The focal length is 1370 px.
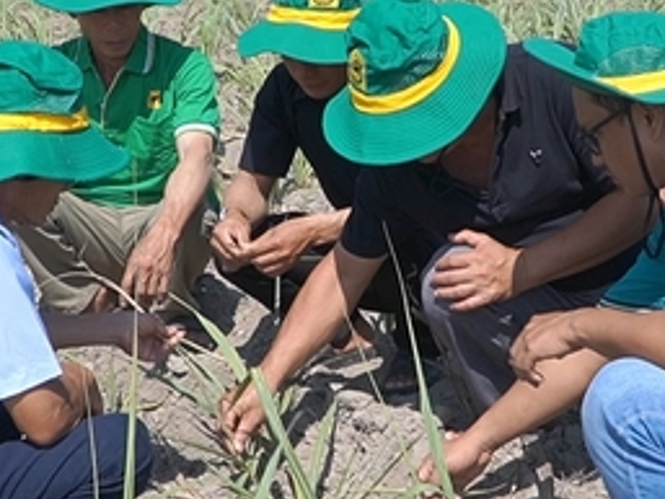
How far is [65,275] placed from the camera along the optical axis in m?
2.91

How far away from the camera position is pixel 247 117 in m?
4.24

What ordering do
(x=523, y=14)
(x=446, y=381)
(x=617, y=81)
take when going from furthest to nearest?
(x=523, y=14), (x=446, y=381), (x=617, y=81)

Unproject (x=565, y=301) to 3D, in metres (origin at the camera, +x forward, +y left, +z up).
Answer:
(2.35, -0.40, -0.09)

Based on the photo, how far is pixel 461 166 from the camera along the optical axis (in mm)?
2248

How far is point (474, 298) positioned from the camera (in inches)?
85.7

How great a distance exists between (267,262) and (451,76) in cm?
78

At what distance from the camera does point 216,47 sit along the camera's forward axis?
4.65m

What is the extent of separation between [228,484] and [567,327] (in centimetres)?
63

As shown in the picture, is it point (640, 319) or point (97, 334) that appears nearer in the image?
point (640, 319)

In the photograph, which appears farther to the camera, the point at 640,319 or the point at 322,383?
the point at 322,383

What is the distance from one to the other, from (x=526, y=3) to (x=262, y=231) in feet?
8.03

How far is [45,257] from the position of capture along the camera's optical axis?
3.07 meters

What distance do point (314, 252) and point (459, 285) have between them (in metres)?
0.75

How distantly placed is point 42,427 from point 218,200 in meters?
1.31

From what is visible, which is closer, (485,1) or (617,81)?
(617,81)

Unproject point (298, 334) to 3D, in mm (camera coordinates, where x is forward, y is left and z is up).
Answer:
(2308, 56, -144)

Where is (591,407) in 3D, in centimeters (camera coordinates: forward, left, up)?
(171, -33, -20)

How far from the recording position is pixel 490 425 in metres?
1.98

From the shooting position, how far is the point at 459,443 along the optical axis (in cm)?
199

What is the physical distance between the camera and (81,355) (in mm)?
2951

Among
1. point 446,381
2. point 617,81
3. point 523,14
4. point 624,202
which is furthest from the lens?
point 523,14

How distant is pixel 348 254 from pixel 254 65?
216cm
